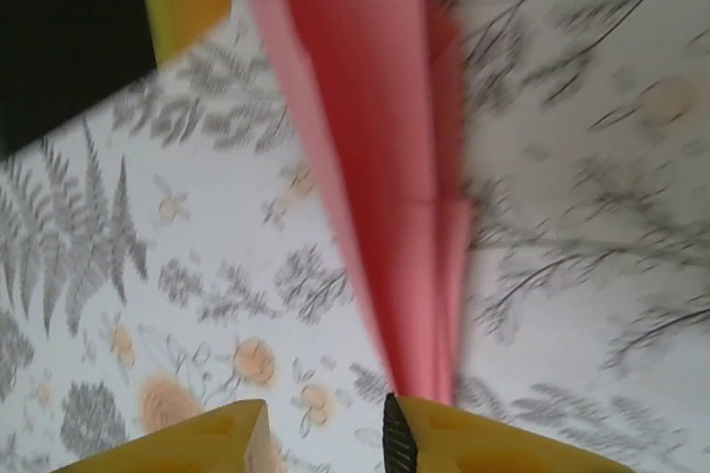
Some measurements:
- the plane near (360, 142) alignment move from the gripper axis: right by 1cm, up by 3cm
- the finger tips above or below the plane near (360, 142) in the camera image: below
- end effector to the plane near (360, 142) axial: 8cm
